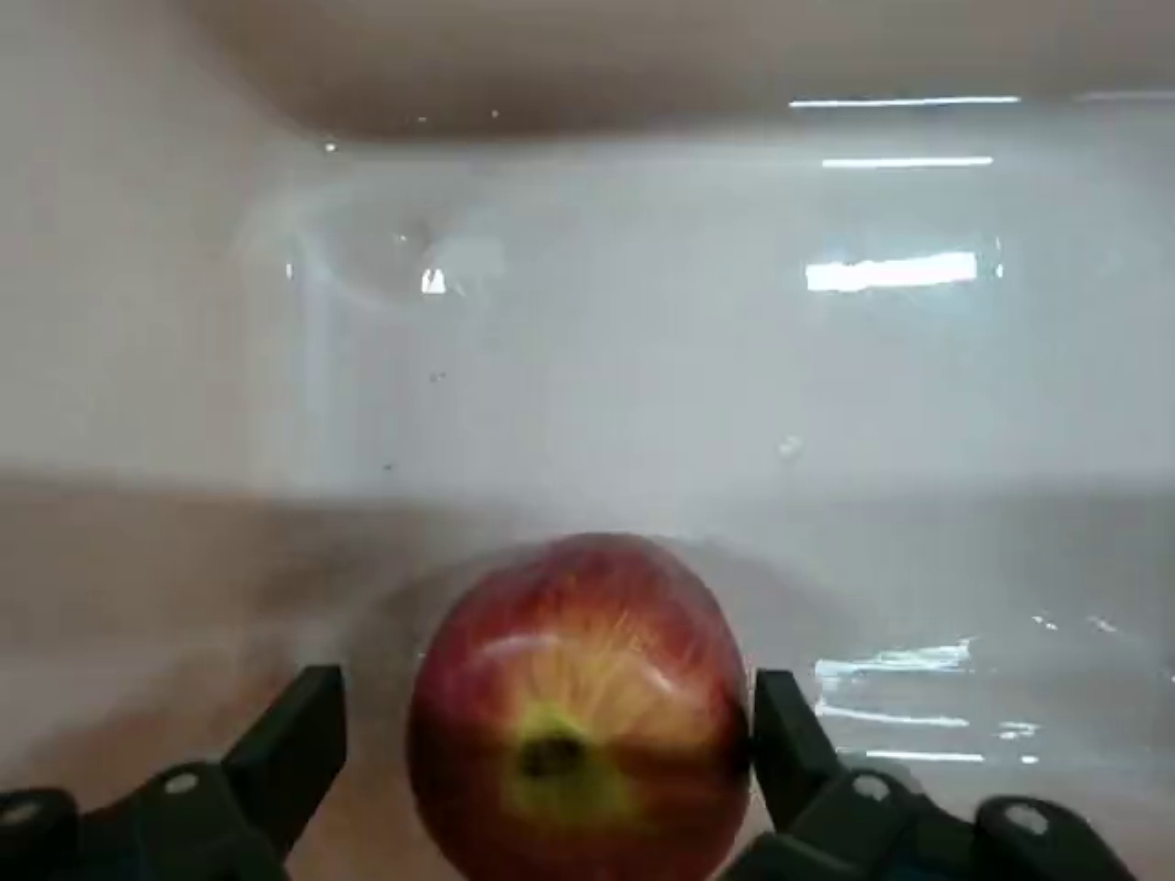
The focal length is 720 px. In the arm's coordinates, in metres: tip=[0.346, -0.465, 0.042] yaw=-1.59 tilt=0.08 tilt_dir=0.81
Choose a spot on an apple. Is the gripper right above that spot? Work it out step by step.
Apple: at (579, 707)
Spot straight below the gripper: (553, 681)
Error right in the image ~ 0.008 m
Error up in the image ~ 0.005 m, ignoring height (the point only appears below the landing spot because of the viewpoint)
Image right, in the arm's axes = (cos(yaw), sin(yaw)) = (cos(-1.59), sin(-1.59)) = (-0.019, -1.000)
Image up, in the arm's axes = (-sin(yaw), cos(yaw)) = (1.000, -0.019)
Move = error right * image right + error up * image up = 0.008 * (-0.019, -1.000) + 0.005 * (1.000, -0.019) = (0.005, -0.008) m
Target = tip + move = (0.346, -0.465) + (0.005, -0.008) = (0.351, -0.473) m
Length of the move = sqrt(0.005**2 + (-0.008)**2) = 0.009 m
Lined up (within 0.02 m)? 0.009 < 0.02, so yes
